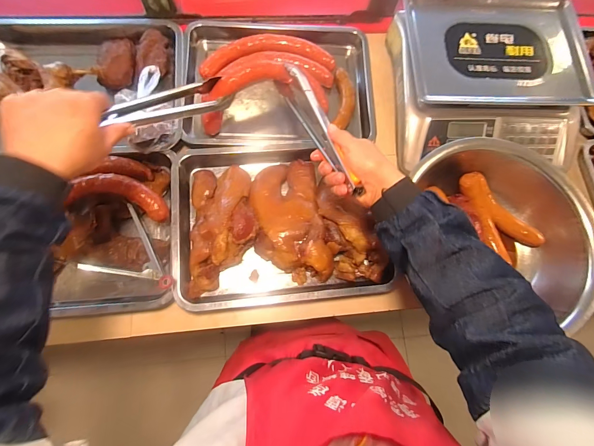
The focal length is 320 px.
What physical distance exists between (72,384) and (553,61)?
171.2 centimetres

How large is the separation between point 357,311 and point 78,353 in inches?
48.60

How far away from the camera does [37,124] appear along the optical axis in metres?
0.311

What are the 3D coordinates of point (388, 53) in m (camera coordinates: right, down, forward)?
(0.200, -0.370, 0.694)

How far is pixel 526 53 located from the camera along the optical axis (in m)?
0.600

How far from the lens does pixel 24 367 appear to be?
0.279m

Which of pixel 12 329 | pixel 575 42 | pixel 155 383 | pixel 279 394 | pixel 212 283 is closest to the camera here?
pixel 12 329

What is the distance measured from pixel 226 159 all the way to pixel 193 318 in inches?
11.86

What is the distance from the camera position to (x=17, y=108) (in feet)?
1.019

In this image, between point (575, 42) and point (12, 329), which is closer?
point (12, 329)

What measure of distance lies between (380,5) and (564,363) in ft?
2.386

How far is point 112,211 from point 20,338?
0.318m

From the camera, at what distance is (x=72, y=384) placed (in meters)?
1.187

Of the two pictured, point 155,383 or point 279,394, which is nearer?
point 279,394

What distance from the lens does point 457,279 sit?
13.23 inches

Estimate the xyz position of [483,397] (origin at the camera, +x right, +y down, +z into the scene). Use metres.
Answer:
(0.173, 0.162, 0.294)

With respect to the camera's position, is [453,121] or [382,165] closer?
[382,165]

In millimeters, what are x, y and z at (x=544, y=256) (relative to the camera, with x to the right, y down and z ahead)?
(454, 62, 581)

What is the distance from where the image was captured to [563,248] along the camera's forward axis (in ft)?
1.826

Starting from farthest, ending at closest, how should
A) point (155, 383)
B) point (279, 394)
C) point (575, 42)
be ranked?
point (155, 383) → point (575, 42) → point (279, 394)

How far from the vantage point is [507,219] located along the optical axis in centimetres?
59.7

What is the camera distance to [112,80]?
61.4cm

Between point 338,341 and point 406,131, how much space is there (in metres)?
0.401
